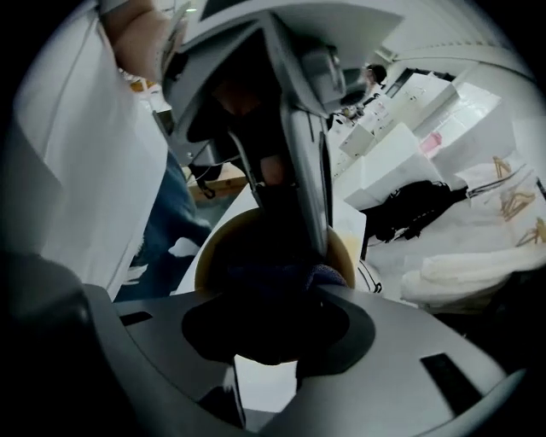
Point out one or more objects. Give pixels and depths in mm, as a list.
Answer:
- bunched dark blue cloth (326, 274): 69 mm

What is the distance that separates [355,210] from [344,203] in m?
0.050

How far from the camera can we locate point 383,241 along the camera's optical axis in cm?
77.0

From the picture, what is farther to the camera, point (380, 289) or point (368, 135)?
point (368, 135)

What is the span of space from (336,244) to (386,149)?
1.168 m

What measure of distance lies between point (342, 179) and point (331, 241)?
4.837 feet

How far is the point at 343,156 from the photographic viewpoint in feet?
5.906

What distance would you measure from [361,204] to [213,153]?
118.4cm

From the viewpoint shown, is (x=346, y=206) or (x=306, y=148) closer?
(x=306, y=148)

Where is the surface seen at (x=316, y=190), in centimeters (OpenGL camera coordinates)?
(2.1, 1.5, -6.9)

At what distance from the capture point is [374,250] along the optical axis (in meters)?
1.031

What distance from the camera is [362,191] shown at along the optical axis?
2.954 ft

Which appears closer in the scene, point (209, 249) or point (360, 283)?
point (209, 249)

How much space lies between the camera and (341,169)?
1.663 metres

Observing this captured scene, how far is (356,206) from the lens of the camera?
1.040m

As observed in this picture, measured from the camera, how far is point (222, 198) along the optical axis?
3.460 ft

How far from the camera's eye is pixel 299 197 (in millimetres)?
70

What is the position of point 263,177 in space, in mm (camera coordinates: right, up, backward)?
(-9, 23, -74)
